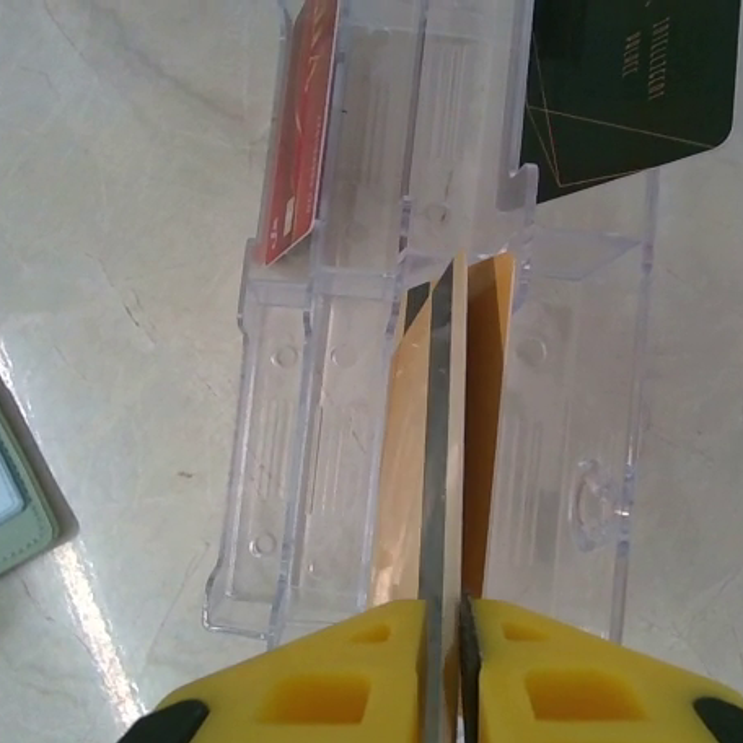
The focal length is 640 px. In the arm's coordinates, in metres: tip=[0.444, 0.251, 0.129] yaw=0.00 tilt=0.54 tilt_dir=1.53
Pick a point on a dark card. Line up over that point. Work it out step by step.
Dark card: at (633, 82)
Spot straight below the gripper: (447, 634)
Offset right in the image ≈ 0.036 m
Offset up in the image ≈ 0.092 m
Image right, in the arm's axes = (cos(yaw), sin(yaw)) = (cos(0.00), sin(0.00)) = (1.000, 0.000)
Image up, in the arm's axes = (-sin(yaw), cos(yaw)) = (0.000, 1.000)
Move = offset right × image right + offset up × image up = 0.036 × (1.000, 0.000) + 0.092 × (0.000, 1.000) = (0.036, 0.092) m
Target = tip + move = (0.444, 0.251) + (0.036, 0.092) = (0.480, 0.343) m
Distance to move = √(0.036² + 0.092²) = 0.099 m
Lined up before moving (within 0.02 m)? 0.099 ≥ 0.02, so no
